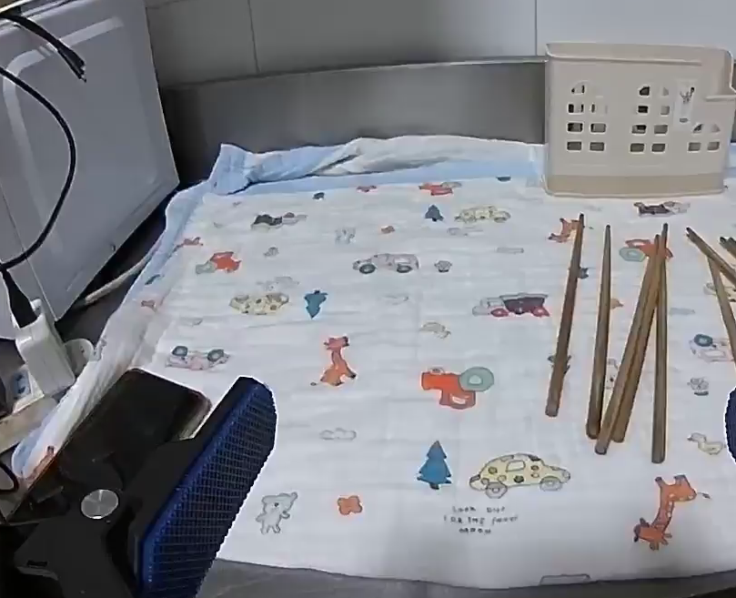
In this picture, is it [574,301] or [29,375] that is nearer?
[29,375]

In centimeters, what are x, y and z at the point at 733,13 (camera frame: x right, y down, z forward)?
(41.6, -33.2, 48.8)

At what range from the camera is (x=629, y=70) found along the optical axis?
1.412ft

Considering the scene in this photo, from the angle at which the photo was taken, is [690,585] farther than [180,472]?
Yes

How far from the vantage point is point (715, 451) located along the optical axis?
0.260 meters

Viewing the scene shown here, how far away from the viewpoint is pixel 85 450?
12.73 inches

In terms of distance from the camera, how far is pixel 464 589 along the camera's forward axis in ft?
0.779

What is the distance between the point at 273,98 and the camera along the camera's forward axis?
62.1 centimetres

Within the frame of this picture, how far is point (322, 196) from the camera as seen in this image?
0.586 meters

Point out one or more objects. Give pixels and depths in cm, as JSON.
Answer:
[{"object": "white cloth", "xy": [330, 291], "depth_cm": 44.6}, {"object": "cream holder", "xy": [639, 118], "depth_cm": 45.6}, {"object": "wooden chopsticks", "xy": [637, 338], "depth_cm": 34.6}, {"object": "white microwave", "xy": [39, 146], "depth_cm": 40.2}]

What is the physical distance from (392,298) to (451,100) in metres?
0.281

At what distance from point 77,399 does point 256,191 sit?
344mm

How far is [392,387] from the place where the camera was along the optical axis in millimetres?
351

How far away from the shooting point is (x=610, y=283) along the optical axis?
0.400 metres

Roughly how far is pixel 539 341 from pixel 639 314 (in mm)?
77

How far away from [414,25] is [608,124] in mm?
251

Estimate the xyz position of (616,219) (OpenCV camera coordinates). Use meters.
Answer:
(0.226, -0.070, 0.472)

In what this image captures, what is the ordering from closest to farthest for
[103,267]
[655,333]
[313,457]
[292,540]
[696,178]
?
[292,540], [313,457], [655,333], [696,178], [103,267]
